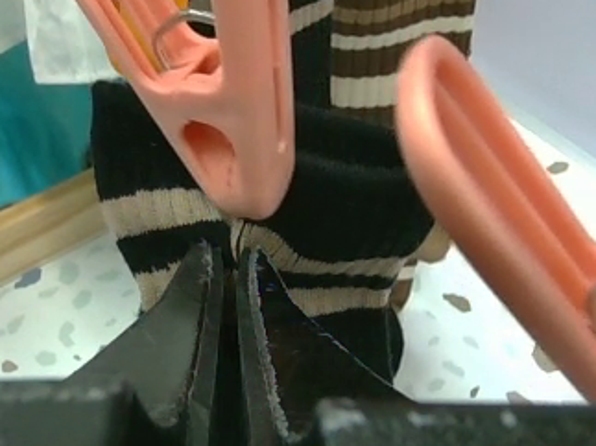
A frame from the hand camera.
> Looking at this photo, what's the depth of the point at (102, 363)?
8.6 cm.
> Roughly how far is the pink clip at (231, 91) from the point at (395, 26) in the actual scene?
19.8 cm.
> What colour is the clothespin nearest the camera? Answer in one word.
Pink
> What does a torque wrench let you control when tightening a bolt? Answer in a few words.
How much torque is applied
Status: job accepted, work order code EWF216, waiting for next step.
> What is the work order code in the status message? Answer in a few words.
EWF216
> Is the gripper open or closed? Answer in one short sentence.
The gripper looks closed, with its fingertips nearly together.
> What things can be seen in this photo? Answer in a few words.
Striped socks, pink clothespins, speckled surface, dark gripper fingers
> What's nearer the camera in this picture, the pink clip at (231, 91) or the point at (85, 146)?
The pink clip at (231, 91).
